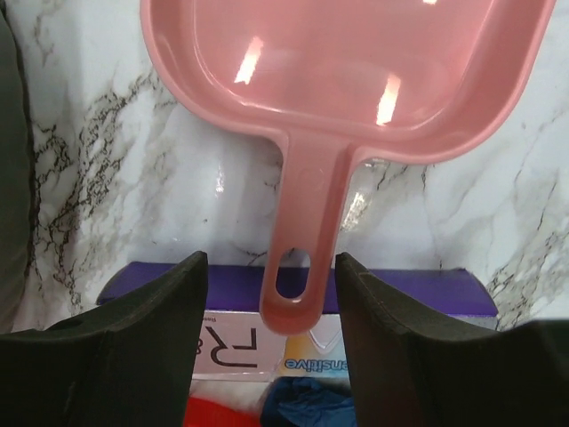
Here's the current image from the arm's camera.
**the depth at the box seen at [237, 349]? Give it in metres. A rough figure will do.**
0.17 metres.

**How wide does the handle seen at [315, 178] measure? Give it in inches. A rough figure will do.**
1 inch.

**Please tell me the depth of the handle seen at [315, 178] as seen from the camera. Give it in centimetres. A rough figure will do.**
13 centimetres.

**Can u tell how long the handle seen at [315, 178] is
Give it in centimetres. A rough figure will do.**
8 centimetres.

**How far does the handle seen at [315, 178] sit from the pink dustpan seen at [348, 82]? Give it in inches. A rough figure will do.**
2 inches.

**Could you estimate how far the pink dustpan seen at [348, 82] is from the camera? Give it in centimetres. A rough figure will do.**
15 centimetres.

